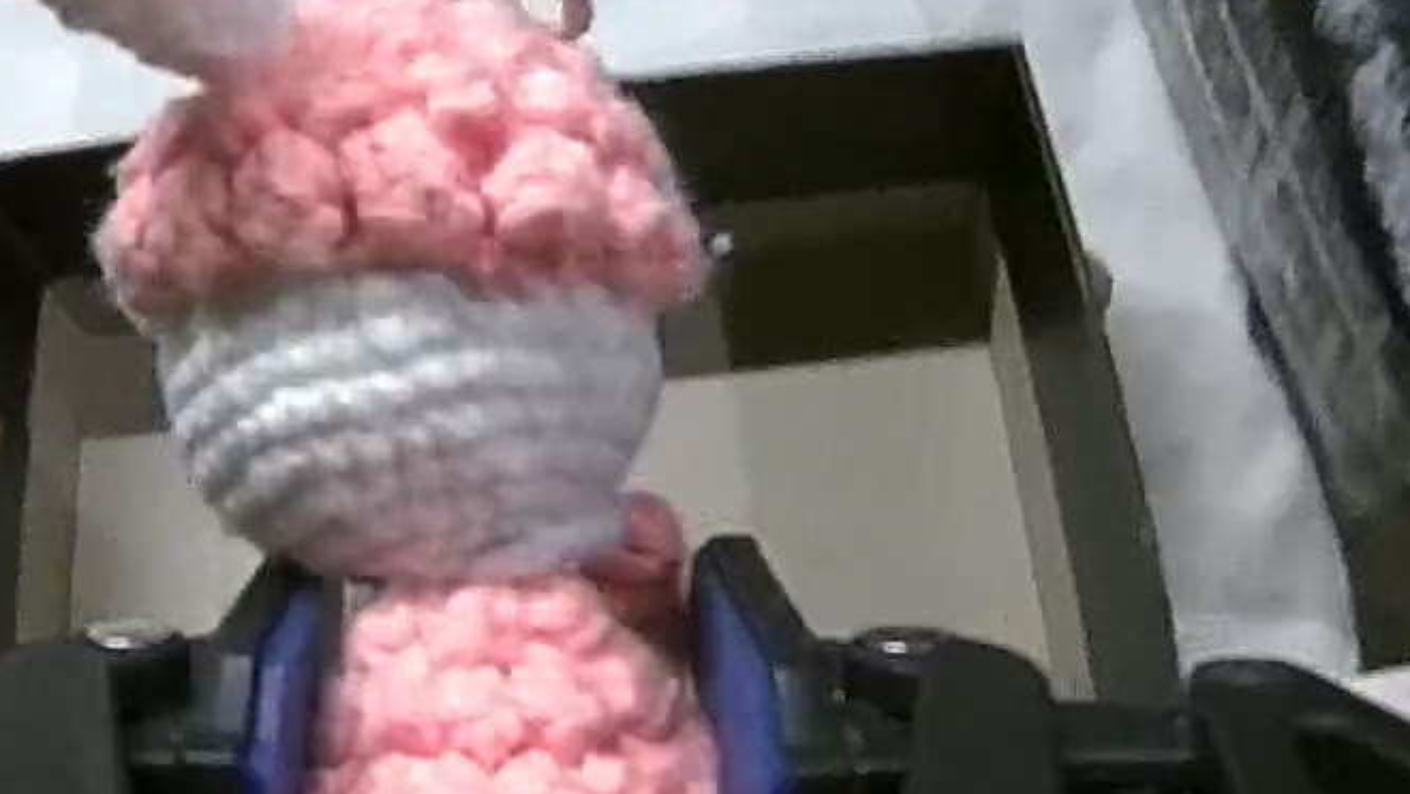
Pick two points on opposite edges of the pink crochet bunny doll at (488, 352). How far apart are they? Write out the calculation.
Real size ≈ 4.1 cm
Edges: (175, 430), (665, 309)
Size in the image = √((665 − 175)² + (430 − 309)²) = 505 px
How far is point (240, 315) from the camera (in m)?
0.122
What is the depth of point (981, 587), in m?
0.290
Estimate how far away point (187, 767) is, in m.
0.094
